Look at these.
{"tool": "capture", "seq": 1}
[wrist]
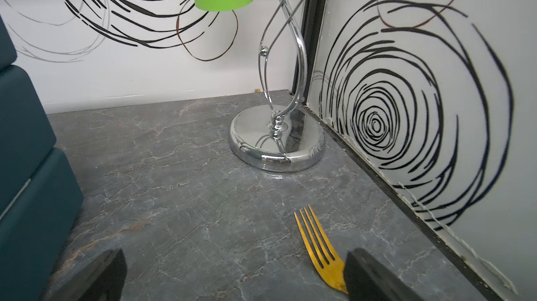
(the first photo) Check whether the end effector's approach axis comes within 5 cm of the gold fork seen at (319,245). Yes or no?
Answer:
no
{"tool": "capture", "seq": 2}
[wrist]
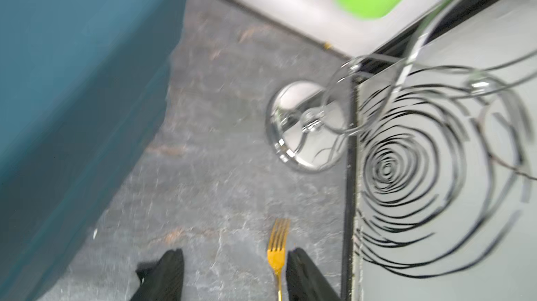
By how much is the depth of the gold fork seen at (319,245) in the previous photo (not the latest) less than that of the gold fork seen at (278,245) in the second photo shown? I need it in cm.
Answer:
10.0
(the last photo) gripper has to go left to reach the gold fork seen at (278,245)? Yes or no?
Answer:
no
